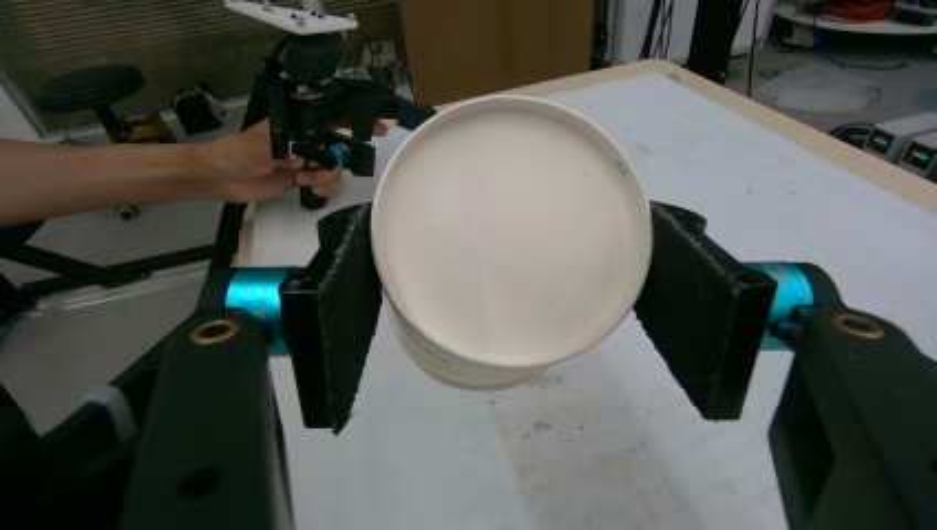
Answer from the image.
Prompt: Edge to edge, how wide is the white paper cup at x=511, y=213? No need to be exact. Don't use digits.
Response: Six centimetres.

